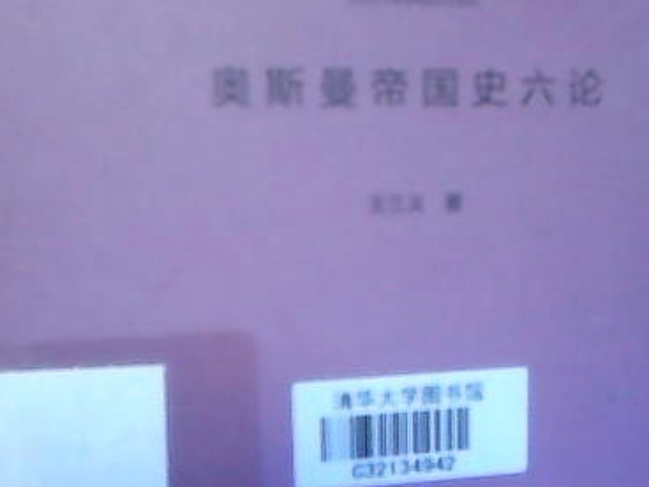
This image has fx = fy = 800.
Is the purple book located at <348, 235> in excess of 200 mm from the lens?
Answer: No.
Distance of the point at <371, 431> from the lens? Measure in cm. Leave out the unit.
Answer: 13.1
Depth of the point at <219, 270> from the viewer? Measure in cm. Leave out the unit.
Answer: 12.4
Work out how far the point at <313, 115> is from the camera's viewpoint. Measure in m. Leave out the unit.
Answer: 0.124
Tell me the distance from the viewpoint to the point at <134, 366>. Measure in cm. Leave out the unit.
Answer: 12.3
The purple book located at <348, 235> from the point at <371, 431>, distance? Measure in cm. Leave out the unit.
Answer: 3.3
